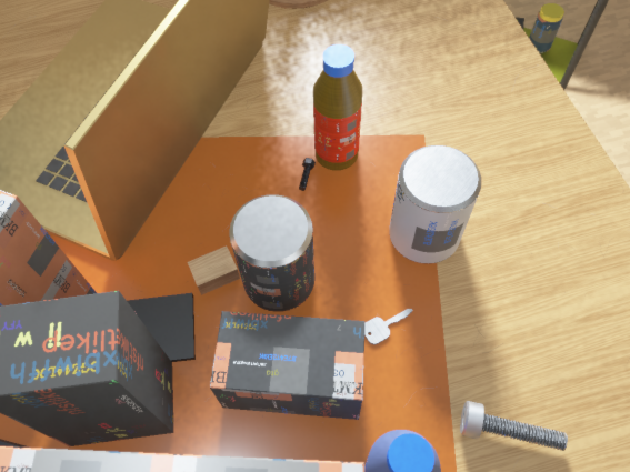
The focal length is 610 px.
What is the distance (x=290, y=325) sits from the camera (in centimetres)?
52.7

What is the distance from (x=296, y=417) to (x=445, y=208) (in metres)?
0.233

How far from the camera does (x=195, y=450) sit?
0.548 m

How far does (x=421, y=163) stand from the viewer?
0.562 meters

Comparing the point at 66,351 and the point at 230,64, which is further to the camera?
the point at 230,64

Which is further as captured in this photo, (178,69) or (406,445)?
(178,69)

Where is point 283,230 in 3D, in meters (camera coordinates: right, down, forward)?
(-0.027, -0.005, 0.531)

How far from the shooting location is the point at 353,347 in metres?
0.517

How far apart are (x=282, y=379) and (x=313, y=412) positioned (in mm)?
65

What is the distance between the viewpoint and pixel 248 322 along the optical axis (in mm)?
529

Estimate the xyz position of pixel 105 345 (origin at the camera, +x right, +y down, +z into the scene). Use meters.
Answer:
(-0.145, 0.076, 0.413)

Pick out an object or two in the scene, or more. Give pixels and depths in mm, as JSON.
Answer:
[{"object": "key", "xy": [381, 327], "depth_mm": 598}, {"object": "can", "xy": [433, 202], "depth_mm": 541}]

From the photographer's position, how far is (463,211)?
54.9 cm

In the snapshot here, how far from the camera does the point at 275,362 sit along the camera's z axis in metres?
0.511

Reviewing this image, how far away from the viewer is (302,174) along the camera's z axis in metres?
0.682

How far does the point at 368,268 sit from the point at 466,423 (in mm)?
180

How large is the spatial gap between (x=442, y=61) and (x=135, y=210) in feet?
1.397
